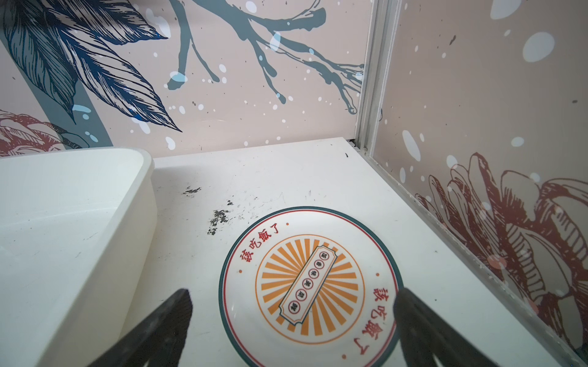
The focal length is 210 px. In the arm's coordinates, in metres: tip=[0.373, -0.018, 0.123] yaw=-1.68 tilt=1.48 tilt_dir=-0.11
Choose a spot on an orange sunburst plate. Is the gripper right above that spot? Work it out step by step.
Orange sunburst plate: pixel (310, 279)
Going straight down, the gripper lands: below the picture
Gap right in the picture ~ 0.018 m
Gap up in the picture ~ 0.081 m
Picture right, in the arm's axes = (cos(yaw), sin(yaw)) = (cos(-1.68), sin(-1.68)) = (-0.109, -0.994)
Picture up, in the arm's axes = (-sin(yaw), cos(yaw)) = (0.994, -0.109)
Move = gap right * picture right + gap up * picture up = 0.018 * (-0.109, -0.994) + 0.081 * (0.994, -0.109) = (0.079, -0.027) m
New position = tip + move = (0.373, -0.018) + (0.079, -0.027) = (0.452, -0.045) m
Length of the move = sqrt(0.079**2 + (-0.027)**2) = 0.083 m
Lined up (within 0.02 m)? 0.083 >= 0.02, so no
